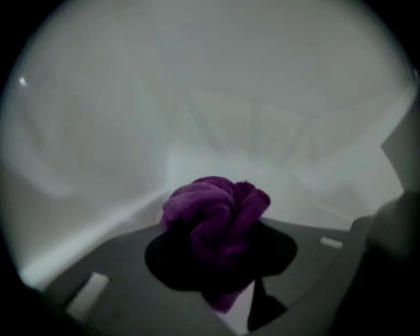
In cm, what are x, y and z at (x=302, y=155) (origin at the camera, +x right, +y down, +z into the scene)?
(13.9, -1.8, 12.4)

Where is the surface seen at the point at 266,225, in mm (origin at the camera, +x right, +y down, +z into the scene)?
(49, 54, 77)

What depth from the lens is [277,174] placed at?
0.127 metres

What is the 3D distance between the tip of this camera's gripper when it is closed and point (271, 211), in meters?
0.085

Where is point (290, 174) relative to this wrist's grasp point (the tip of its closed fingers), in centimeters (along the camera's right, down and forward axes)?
(10.9, -4.2, 1.8)

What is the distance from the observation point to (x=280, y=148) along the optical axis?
12.3cm

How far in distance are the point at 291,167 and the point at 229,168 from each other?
0.322 feet

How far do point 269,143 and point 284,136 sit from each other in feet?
0.091

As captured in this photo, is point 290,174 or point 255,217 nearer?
point 255,217

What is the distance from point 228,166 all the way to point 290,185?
4.09 inches

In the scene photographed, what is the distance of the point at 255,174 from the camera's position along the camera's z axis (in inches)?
4.97

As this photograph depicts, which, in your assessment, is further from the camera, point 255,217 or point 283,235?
point 255,217

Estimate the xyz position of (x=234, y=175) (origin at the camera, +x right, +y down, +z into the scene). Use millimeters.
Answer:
(26, 11, 123)

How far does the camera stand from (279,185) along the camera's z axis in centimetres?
12.9

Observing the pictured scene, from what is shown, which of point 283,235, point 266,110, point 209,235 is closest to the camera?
point 283,235

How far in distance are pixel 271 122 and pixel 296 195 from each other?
0.399 feet

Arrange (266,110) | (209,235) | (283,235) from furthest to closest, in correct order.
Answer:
1. (266,110)
2. (209,235)
3. (283,235)

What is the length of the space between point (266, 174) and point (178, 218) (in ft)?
0.397

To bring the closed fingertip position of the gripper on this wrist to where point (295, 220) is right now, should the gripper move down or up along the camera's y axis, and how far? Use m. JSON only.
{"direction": "down", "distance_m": 0.041}

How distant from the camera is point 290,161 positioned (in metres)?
0.125

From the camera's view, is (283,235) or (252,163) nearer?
(283,235)

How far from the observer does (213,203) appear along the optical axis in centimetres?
9.3

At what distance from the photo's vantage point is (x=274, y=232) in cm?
6.6

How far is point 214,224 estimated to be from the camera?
0.085 metres

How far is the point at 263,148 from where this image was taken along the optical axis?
0.122 metres

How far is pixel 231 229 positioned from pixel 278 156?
11.3 centimetres
